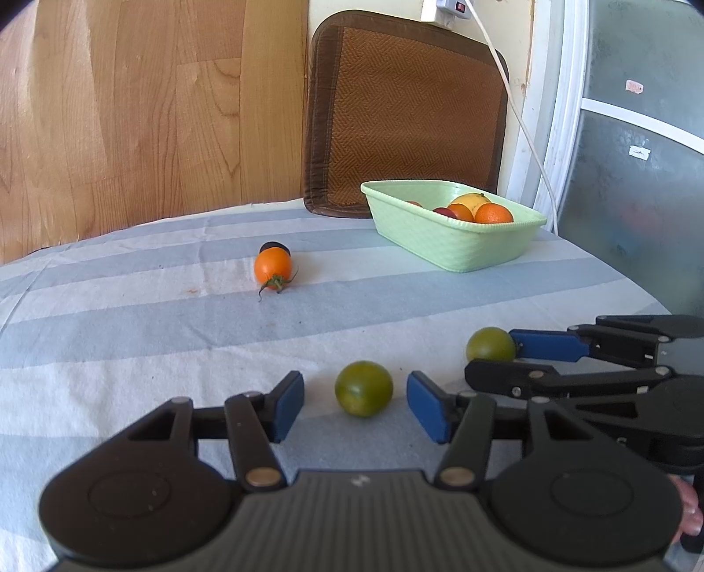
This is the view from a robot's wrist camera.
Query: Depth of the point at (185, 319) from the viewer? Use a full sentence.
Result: The point at (185, 319) sits 20.6 cm from the camera.
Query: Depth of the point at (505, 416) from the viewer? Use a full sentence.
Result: The point at (505, 416) sits 8.9 cm from the camera.
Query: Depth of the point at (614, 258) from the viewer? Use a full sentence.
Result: The point at (614, 258) sits 45.7 cm from the camera.
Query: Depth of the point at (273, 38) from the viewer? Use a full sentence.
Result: The point at (273, 38) sits 32.3 cm from the camera.
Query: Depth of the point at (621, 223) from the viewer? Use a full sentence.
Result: The point at (621, 223) sits 42.5 cm from the camera.
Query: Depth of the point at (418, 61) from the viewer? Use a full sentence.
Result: The point at (418, 61) sits 39.2 cm from the camera.
